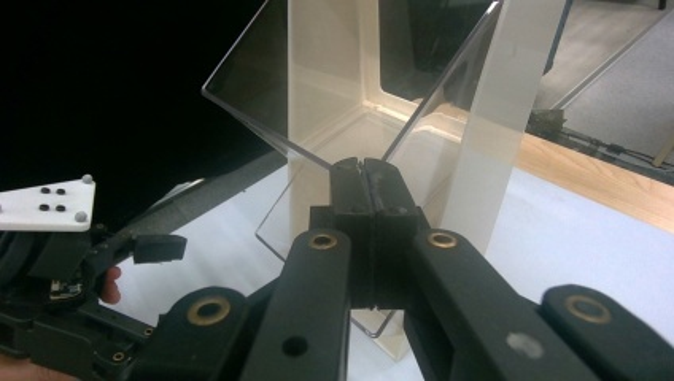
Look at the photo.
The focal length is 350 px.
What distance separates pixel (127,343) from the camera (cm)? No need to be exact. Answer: around 20 centimeters
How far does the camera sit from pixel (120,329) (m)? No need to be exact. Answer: around 0.20 meters
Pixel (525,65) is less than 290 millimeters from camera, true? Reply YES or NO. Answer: YES
